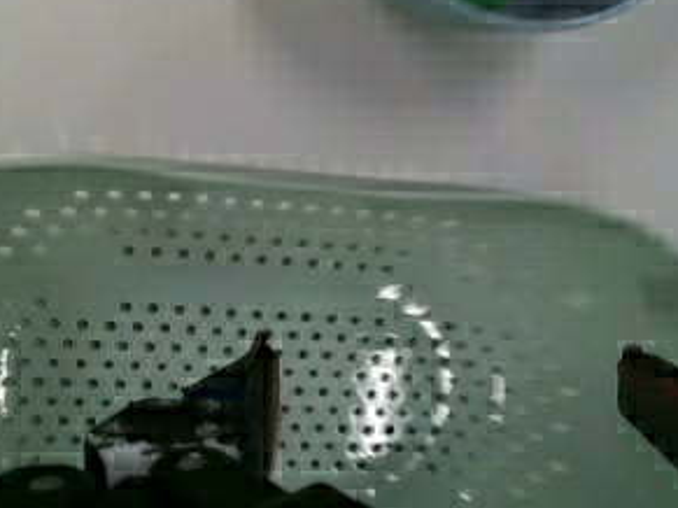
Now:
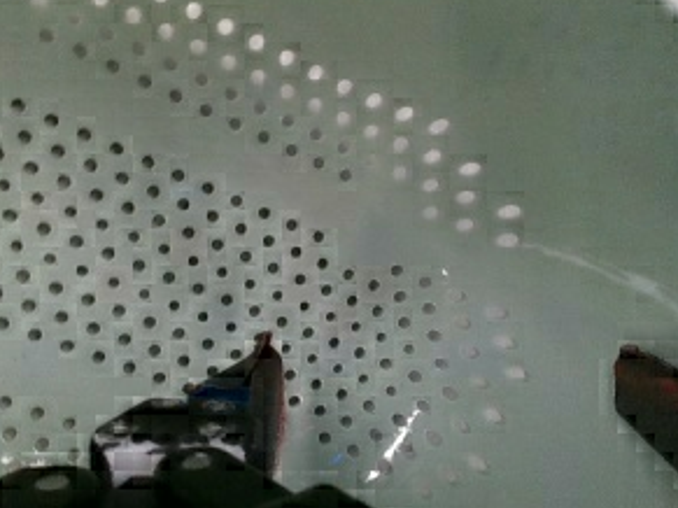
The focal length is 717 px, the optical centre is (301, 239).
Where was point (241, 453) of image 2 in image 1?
on the gripper
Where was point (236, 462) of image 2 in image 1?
on the gripper
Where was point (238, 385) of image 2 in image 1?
on the gripper
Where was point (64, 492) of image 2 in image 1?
on the gripper
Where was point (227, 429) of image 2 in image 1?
on the gripper
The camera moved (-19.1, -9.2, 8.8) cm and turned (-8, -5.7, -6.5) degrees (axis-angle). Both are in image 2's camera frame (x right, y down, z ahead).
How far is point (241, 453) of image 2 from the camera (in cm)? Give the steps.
Match in image 1: it moves with the camera, so can't triangulate
Depth by eye ≈ 10.9 cm
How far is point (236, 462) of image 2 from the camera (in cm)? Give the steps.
Match in image 1: it moves with the camera, so can't triangulate
Depth by eye ≈ 10.4 cm
